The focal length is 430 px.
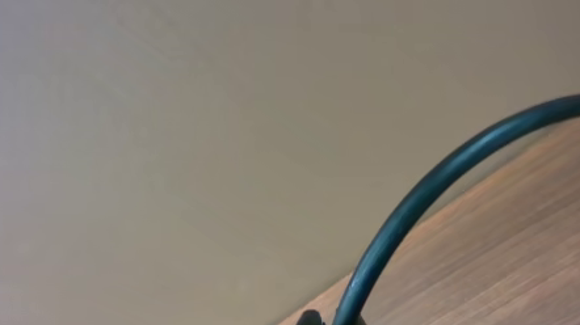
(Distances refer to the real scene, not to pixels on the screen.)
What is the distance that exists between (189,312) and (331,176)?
1.042 ft

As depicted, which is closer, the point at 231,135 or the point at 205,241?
the point at 231,135

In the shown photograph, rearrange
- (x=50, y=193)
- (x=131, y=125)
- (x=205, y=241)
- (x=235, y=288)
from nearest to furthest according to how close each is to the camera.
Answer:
1. (x=131, y=125)
2. (x=50, y=193)
3. (x=205, y=241)
4. (x=235, y=288)

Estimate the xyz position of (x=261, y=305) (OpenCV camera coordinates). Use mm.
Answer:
(-42, 226, 669)

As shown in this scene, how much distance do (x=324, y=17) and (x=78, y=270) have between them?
44.9 centimetres

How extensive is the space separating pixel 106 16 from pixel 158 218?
0.805 ft

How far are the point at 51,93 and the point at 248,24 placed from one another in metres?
0.20

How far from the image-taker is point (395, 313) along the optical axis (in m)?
0.54

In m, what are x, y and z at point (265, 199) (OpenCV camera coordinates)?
(-0.029, 0.048, 0.545)

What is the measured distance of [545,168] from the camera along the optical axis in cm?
49.2

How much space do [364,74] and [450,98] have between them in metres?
0.11

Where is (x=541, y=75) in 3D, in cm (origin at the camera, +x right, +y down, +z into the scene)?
(29.7, -10.4, 47.5)

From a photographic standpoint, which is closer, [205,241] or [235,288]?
[205,241]

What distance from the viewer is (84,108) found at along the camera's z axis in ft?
1.47

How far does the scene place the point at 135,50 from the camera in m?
0.42

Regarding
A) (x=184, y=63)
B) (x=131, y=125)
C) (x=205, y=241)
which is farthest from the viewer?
(x=205, y=241)

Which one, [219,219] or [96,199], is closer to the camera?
[96,199]

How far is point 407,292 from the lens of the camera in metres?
0.54

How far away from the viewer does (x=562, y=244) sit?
428 millimetres

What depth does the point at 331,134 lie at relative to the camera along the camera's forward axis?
49.7 centimetres

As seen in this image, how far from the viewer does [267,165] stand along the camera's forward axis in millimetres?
515

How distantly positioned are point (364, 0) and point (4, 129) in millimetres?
377

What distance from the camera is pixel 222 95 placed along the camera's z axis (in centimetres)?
45.5
